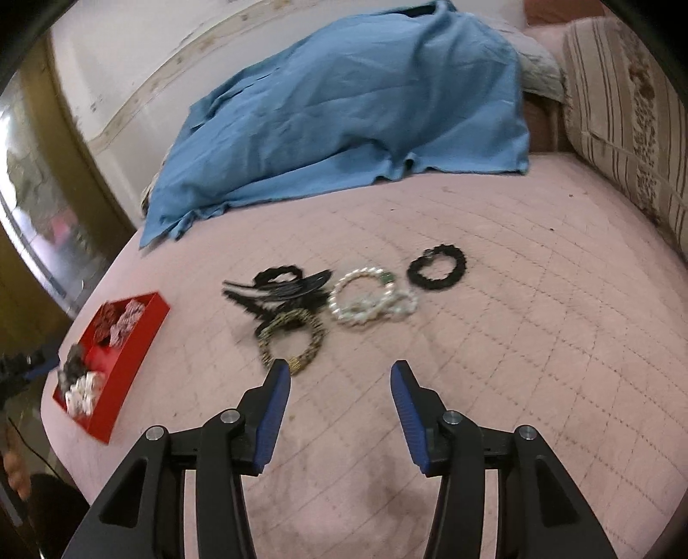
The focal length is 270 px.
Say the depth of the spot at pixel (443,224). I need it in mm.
about 291 millimeters

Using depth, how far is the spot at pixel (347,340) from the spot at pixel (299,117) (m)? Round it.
about 0.43 meters

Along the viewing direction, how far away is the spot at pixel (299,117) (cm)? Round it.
about 41 centimeters

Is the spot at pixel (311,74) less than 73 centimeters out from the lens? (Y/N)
Y

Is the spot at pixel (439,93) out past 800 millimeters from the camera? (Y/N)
N

